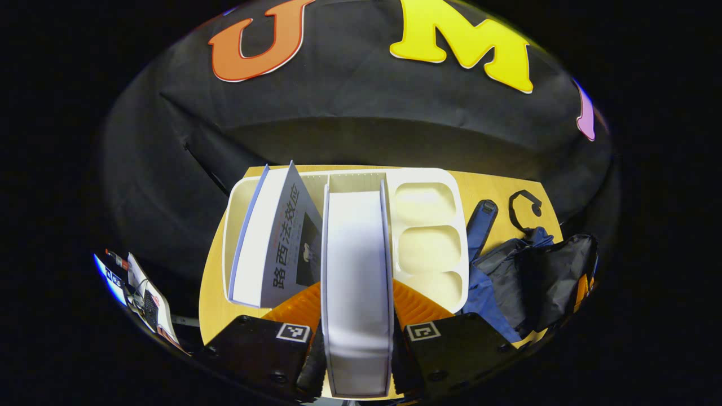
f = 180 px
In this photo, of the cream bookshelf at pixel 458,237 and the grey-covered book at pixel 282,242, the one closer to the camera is the grey-covered book.
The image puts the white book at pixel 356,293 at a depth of 10 cm.
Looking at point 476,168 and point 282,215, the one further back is point 476,168.
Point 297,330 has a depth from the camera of 6 cm.
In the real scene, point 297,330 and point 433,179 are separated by 24 cm, point to point.
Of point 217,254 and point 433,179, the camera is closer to point 433,179.
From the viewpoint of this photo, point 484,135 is 33 cm away.
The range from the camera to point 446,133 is 36 cm.
